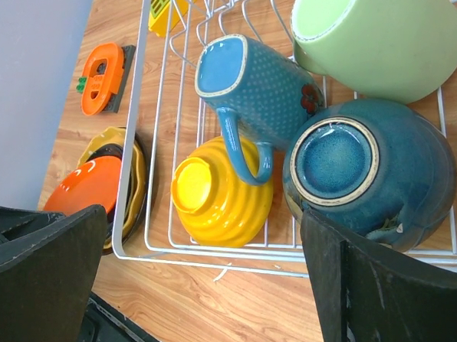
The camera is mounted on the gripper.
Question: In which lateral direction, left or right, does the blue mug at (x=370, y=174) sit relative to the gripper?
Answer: right

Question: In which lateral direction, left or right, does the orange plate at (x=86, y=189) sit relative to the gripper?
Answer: left

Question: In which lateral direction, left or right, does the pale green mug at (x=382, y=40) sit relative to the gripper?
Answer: right

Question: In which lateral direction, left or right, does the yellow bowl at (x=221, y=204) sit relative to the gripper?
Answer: right

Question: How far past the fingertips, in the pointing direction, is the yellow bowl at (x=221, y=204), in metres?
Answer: 0.09 meters

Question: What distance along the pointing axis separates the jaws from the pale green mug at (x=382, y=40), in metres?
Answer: 0.11 meters

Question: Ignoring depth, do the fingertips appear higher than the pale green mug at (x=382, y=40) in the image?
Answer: no

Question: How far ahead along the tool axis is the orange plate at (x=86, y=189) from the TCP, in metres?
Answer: 0.23 meters

